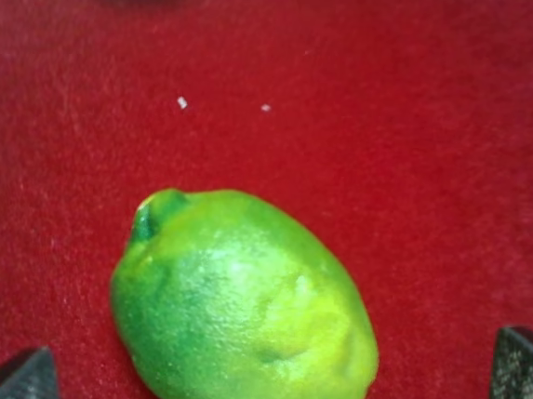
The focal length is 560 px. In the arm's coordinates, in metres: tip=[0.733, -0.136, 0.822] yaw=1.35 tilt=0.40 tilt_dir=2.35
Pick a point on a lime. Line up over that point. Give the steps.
Lime: pixel (243, 317)
Spot straight below the gripper: (267, 347)
Gap right in the image ≈ -0.006 m
Gap up in the image ≈ 0.007 m
Image right, in the arm's axes = (cos(yaw), sin(yaw)) = (cos(1.35), sin(1.35)) = (0.219, 0.976)
Image up, in the arm's axes = (-sin(yaw), cos(yaw)) = (-0.976, 0.219)
Move = gap right × image right + gap up × image up = -0.006 × (0.219, 0.976) + 0.007 × (-0.976, 0.219) = (-0.008, -0.004) m
Goal = tip + move = (0.733, -0.136) + (-0.008, -0.004) = (0.725, -0.140) m
Length of the move = √((-0.008)² + (-0.004)²) = 0.009 m
Lined up already (within 0.02 m)? 0.009 < 0.02, so yes
